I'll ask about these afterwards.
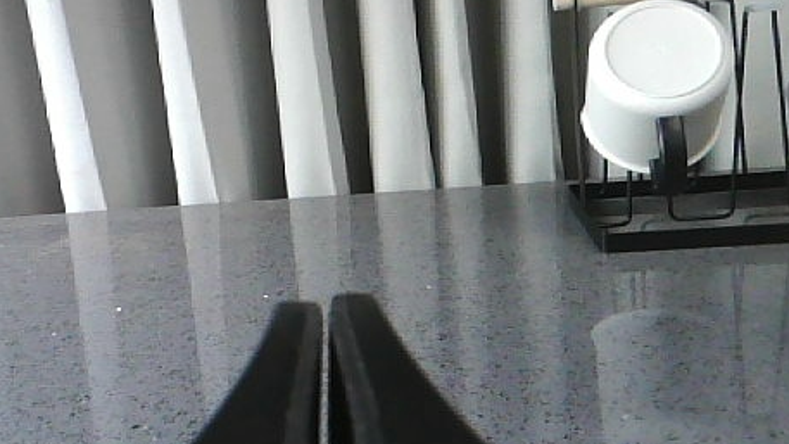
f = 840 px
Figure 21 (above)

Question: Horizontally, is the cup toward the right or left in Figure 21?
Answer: right

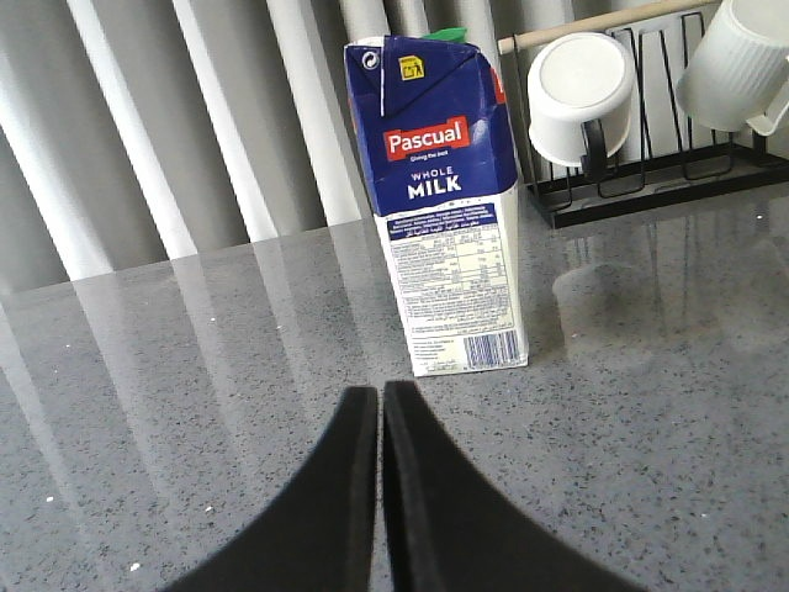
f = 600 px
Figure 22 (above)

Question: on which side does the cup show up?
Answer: right

